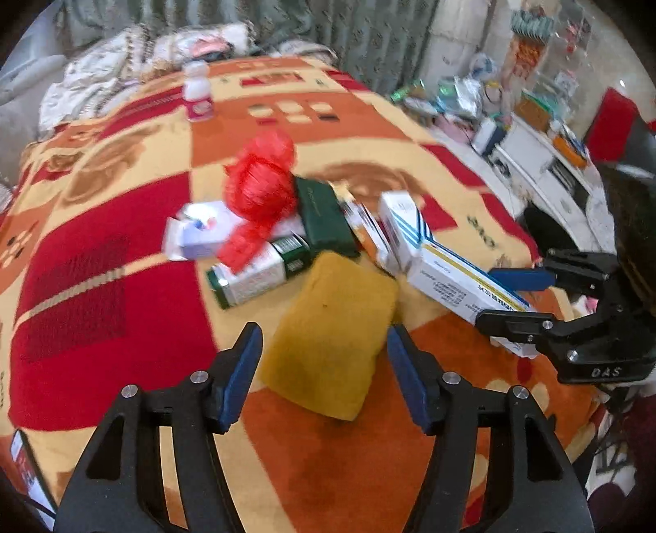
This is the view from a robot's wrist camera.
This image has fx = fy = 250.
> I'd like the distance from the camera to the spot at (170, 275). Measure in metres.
~0.18 m
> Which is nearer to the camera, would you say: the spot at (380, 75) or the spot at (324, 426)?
the spot at (324, 426)
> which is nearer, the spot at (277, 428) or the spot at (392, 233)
the spot at (277, 428)
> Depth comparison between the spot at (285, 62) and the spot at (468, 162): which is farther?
the spot at (468, 162)
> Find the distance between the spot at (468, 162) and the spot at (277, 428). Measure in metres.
~1.83 m
